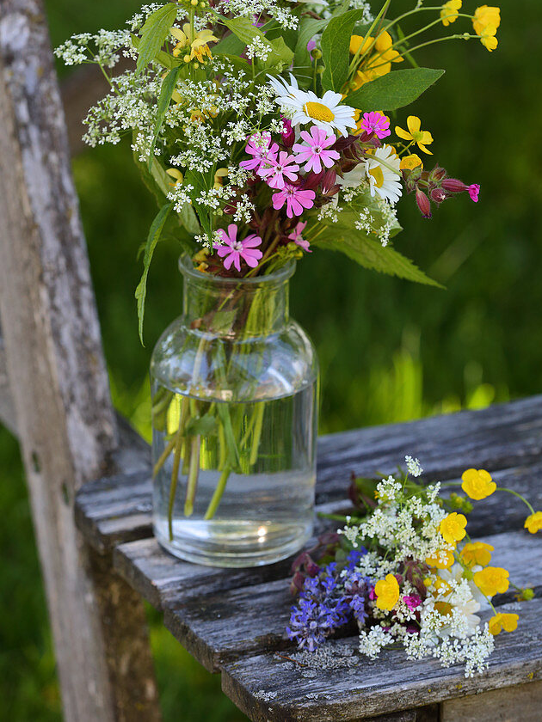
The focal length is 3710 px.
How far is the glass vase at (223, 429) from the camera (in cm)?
197.9
